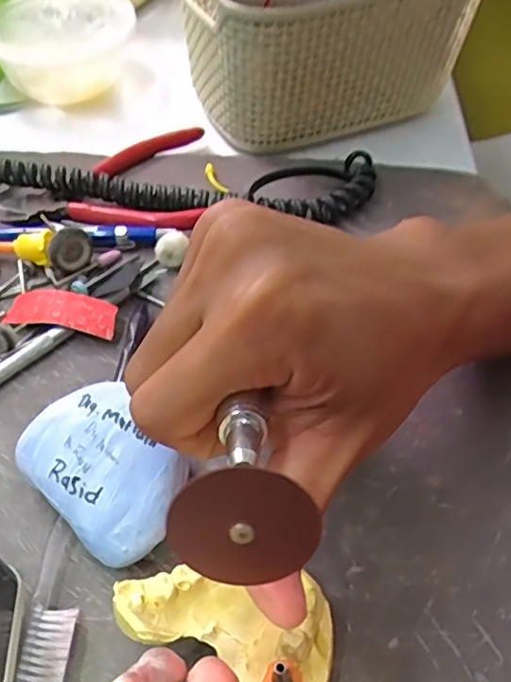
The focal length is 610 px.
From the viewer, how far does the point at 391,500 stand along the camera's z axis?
0.817ft

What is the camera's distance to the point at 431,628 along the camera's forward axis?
0.213 metres

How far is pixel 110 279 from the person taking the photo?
1.068 feet

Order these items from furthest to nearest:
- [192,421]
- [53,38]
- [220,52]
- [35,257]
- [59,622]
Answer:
[53,38] > [220,52] > [35,257] > [59,622] > [192,421]

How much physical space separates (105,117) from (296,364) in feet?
1.158

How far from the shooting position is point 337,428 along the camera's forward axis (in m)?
0.172

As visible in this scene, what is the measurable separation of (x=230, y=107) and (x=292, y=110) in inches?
1.45

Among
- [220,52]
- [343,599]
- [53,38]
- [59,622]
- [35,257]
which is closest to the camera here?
[59,622]

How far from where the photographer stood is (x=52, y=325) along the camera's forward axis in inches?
11.54

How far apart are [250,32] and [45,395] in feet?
0.711

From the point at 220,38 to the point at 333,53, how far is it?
0.063 metres

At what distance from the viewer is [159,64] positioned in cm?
50.8

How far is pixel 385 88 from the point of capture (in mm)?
409

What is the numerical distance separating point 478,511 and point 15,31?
415mm

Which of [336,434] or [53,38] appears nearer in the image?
[336,434]

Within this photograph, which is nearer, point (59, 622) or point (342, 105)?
point (59, 622)

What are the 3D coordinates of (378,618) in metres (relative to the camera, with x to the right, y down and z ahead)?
(0.045, 0.101, 0.214)

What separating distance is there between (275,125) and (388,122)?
87 mm

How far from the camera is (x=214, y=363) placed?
6.20 inches

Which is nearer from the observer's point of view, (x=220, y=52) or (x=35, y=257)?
(x=35, y=257)

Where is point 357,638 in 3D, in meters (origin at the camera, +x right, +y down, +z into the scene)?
(0.037, 0.107, 0.209)

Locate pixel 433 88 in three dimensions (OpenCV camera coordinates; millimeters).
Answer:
(108, -153, 437)

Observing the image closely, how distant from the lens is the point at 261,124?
0.392 meters
